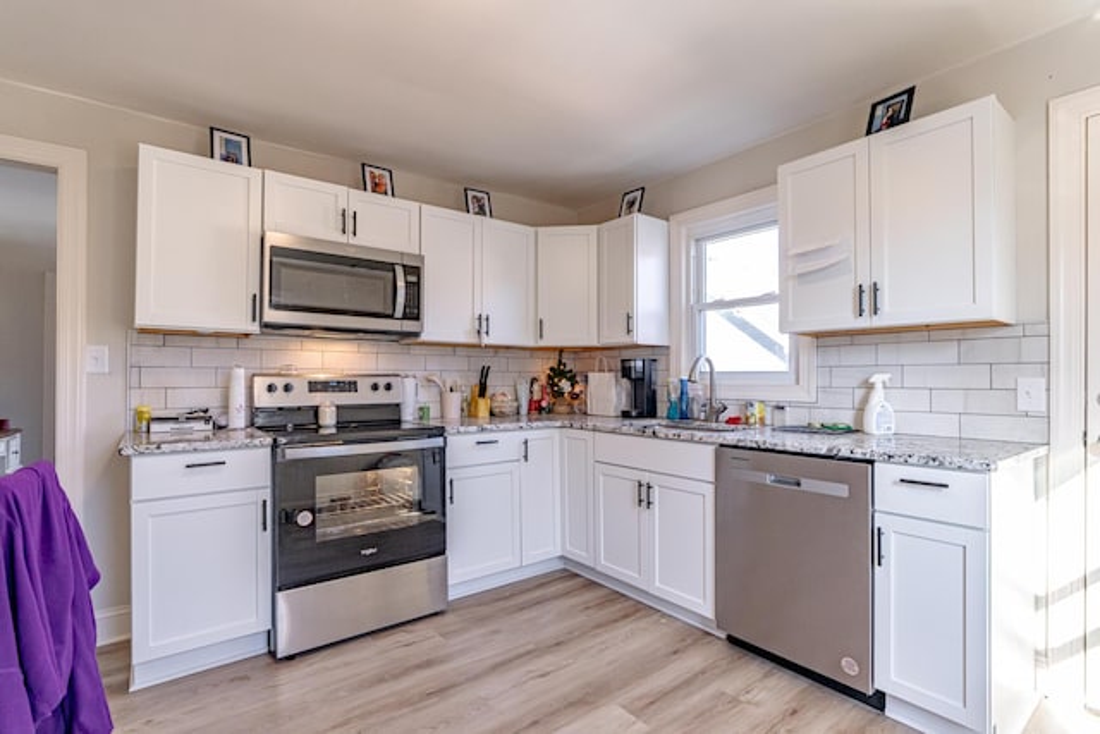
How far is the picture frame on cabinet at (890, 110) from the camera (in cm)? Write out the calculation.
Edge pixels: (866, 134), (915, 86)
Physical size ≈ 27.9 cm
Apparent size = √((915 − 866)² + (134 − 86)²) = 69 px
Focal length ≈ 560 px
Distance from the camera = focal length × physical size ÷ apparent size = 560 × 27.9 ÷ 69 = 226.4 cm
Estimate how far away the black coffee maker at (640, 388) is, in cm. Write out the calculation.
Edge pixels: (638, 357), (639, 418)
Physical size ≈ 37.2 cm
Apparent size = √((639 − 638)² + (418 − 357)²) = 61 px
Distance from the camera = focal length × physical size ÷ apparent size = 560 × 37.2 ÷ 61 = 341.5 cm
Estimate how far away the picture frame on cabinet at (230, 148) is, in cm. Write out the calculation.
Edge pixels: (209, 141), (251, 150)
Physical size ≈ 20.3 cm
Apparent size = √((251 − 209)² + (150 − 141)²) = 43 px
Distance from the camera = focal length × physical size ÷ apparent size = 560 × 20.3 ÷ 43 = 264.4 cm
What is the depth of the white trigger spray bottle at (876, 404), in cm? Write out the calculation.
Edge pixels: (877, 373), (880, 435)
Physical size ≈ 26.3 cm
Apparent size = √((880 − 877)² + (435 − 373)²) = 62 px
Distance from the camera = focal length × physical size ÷ apparent size = 560 × 26.3 ÷ 62 = 237.5 cm
